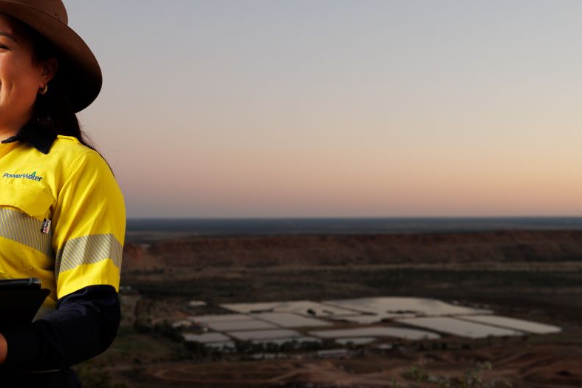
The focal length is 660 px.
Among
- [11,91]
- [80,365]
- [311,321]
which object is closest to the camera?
[11,91]

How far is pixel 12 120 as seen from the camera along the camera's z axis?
5.52ft

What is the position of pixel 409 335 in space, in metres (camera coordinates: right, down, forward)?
(5.61, 6.86, 32.32)

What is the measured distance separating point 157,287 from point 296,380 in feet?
111

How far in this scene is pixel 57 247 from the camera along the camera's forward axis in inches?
58.2

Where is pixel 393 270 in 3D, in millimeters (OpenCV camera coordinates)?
(10874, 8310, 72845)

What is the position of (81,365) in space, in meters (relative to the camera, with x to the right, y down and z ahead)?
(-3.94, 3.24, 11.87)

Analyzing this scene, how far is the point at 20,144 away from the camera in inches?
63.6

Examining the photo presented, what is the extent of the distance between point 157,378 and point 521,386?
1147cm

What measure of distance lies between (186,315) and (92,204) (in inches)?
1506

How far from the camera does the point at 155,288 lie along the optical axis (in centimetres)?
5197

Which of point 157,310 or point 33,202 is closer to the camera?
point 33,202

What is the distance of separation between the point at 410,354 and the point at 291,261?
53.6 metres

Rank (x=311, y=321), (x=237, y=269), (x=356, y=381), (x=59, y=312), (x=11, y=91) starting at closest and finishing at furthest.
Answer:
(x=59, y=312) < (x=11, y=91) < (x=356, y=381) < (x=311, y=321) < (x=237, y=269)

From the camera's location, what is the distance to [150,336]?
100 ft

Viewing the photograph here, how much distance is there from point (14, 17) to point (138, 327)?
32197 mm

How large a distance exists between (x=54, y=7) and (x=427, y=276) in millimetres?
66968

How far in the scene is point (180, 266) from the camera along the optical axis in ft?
243

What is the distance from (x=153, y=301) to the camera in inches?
1736

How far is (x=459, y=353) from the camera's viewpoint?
26.4 m

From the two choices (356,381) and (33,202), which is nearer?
(33,202)

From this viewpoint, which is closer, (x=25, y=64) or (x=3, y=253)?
(x=3, y=253)

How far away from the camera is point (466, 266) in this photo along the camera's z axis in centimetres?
7754
